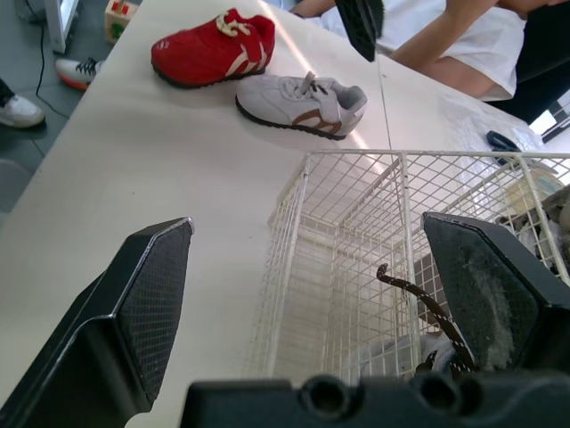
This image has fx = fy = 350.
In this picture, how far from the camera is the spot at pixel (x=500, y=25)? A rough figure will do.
Around 32in.
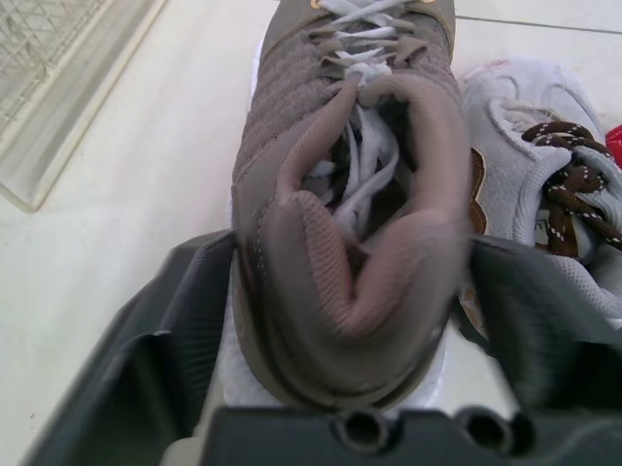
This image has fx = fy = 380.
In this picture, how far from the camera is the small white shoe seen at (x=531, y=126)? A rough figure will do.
Around 5in.
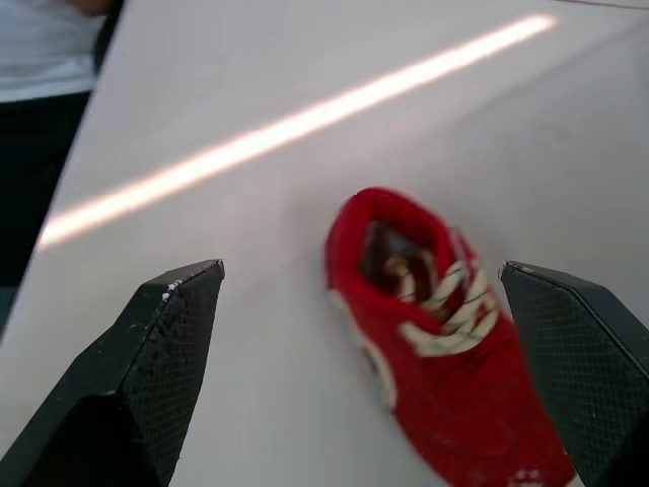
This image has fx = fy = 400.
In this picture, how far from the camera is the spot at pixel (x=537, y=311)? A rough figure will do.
Around 3in.
